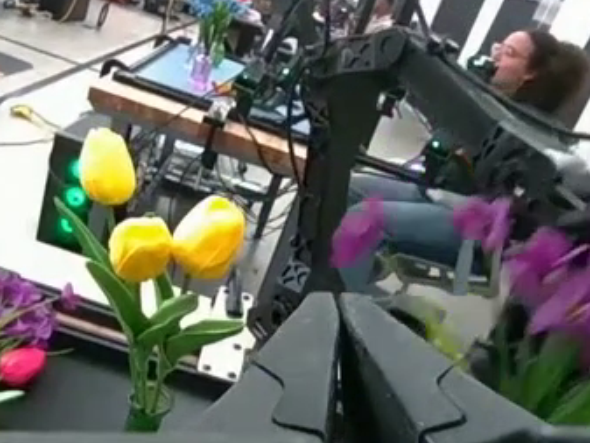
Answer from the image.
1. What's the straight distance from the spot at column 303, row 198 over to the seated person at pixel column 540, row 70?
about 151 cm
2. Need depth of the seated person at pixel column 540, row 70 from the camera.
about 182 cm
3. How far is the spot at column 168, row 84 from where the picture was taken?
about 174 cm
4. Taking the spot at column 195, row 140 as the reference, how far behind it is the spot at column 65, row 98 in depth?
about 209 cm
5. i need the depth for the spot at column 212, row 228
about 30 cm
6. Quick check: how far is the spot at column 168, row 84 from the spot at column 212, row 228?
about 154 cm
7. Depth of the spot at column 156, row 128 from the viewer?
about 160 cm
8. checking depth order, the spot at column 303, row 198 or the spot at column 6, row 200 nearer the camera?
the spot at column 303, row 198
